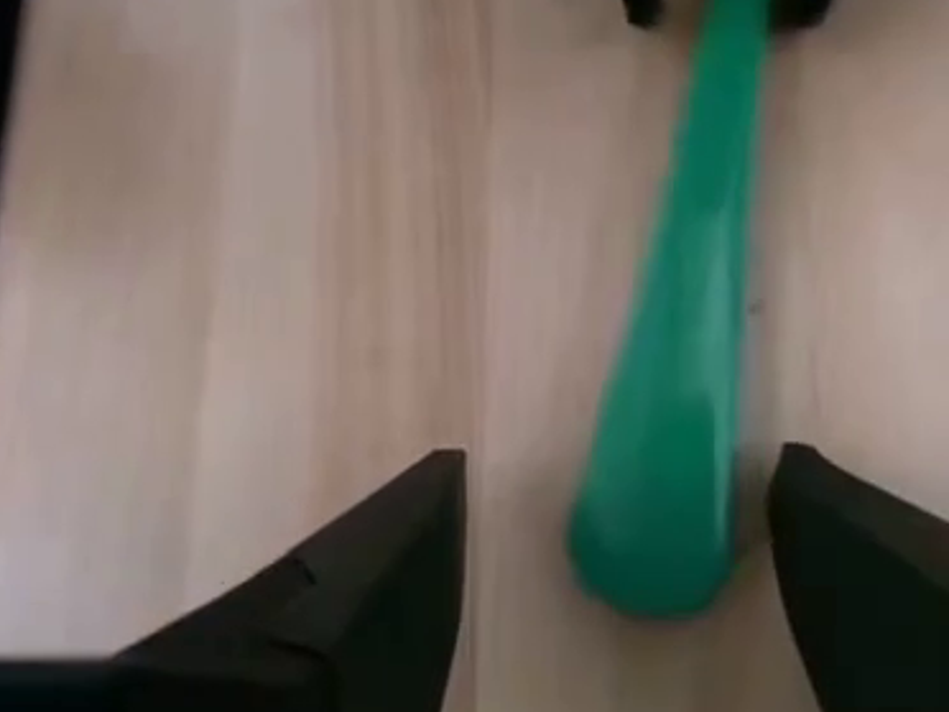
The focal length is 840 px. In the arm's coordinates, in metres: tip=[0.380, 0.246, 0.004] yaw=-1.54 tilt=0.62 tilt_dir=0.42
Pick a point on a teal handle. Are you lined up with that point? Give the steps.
Teal handle: pixel (649, 529)
Going straight down, the gripper lands at: (629, 492)
Error right in the picture: about 0.002 m
Error up in the picture: about -0.005 m
Picture right, in the arm's axes = (cos(yaw), sin(yaw)) = (cos(-1.54), sin(-1.54)) = (0.031, -1.000)
Picture up, in the arm's axes = (-sin(yaw), cos(yaw)) = (1.000, 0.031)
Move = error right * picture right + error up * picture up = 0.002 * (0.031, -1.000) + (-0.005) * (1.000, 0.031) = (-0.005, -0.002) m
New position = tip + move = (0.380, 0.246) + (-0.005, -0.002) = (0.375, 0.244) m
Distance to move = sqrt((-0.005)^2 + (-0.002)^2) = 0.005 m
Lined up (within 0.02 m)? 0.005 < 0.02, so yes
